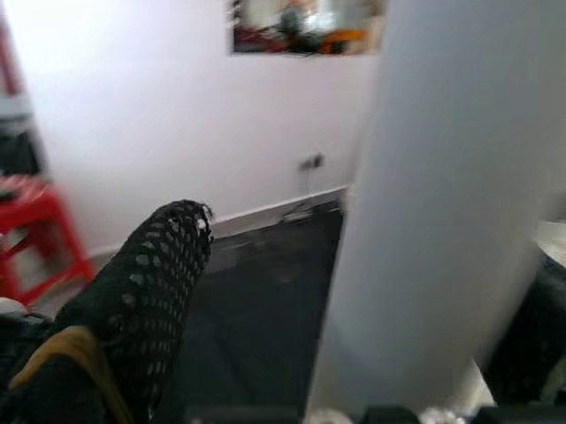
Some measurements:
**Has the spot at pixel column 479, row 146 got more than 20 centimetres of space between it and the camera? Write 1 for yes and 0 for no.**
0

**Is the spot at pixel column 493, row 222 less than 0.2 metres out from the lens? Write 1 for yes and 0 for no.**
1

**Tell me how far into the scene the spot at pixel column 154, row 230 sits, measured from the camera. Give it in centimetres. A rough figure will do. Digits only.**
8

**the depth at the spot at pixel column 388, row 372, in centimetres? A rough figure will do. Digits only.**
7

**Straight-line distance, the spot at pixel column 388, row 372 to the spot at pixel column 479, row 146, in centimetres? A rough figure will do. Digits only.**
5

